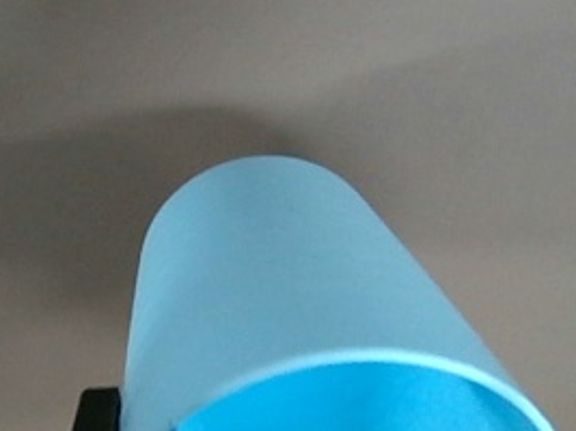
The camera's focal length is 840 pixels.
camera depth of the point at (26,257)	25 cm.
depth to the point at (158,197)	24 cm.
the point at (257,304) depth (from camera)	13 cm.
